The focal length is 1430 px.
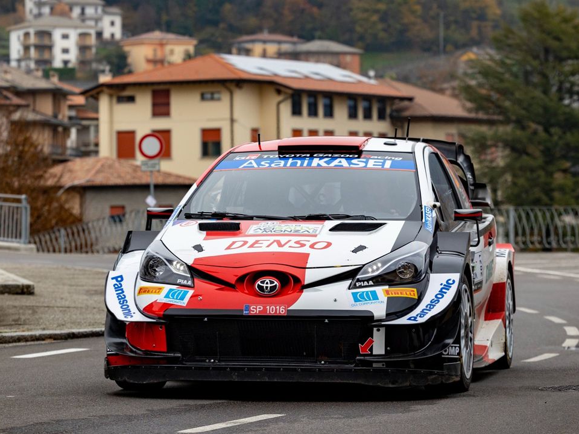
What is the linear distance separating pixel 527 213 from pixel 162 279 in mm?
25987

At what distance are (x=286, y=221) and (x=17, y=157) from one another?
4777cm

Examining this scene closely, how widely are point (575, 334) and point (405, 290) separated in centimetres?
655

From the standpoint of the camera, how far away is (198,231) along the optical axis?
8.53 metres

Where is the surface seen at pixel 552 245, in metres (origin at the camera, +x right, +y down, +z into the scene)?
(6.19, 0.67, 33.72)

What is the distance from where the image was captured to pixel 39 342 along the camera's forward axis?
12.9m

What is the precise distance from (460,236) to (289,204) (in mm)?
1109

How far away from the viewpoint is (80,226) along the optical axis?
1623 inches

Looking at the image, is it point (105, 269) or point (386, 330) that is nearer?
point (386, 330)

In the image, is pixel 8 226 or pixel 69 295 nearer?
pixel 69 295

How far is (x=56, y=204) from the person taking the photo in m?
55.2

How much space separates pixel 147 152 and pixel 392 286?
23.1 meters

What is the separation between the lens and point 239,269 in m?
8.00

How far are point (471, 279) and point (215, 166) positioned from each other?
1.86m

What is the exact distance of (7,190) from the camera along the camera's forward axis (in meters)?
53.4

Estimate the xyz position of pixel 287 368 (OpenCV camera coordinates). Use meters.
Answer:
(-0.01, 0.84, 7.94)

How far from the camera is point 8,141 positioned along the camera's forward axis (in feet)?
183

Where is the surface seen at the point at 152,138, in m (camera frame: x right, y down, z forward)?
(-2.95, -1.68, 30.75)

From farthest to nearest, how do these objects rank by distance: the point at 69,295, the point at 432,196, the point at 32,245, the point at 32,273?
the point at 32,245, the point at 32,273, the point at 69,295, the point at 432,196

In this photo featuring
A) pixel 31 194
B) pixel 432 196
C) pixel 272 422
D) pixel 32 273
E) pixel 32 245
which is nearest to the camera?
pixel 272 422

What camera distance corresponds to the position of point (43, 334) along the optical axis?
1309 centimetres

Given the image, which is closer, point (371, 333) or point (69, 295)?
point (371, 333)

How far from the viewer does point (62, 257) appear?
104ft
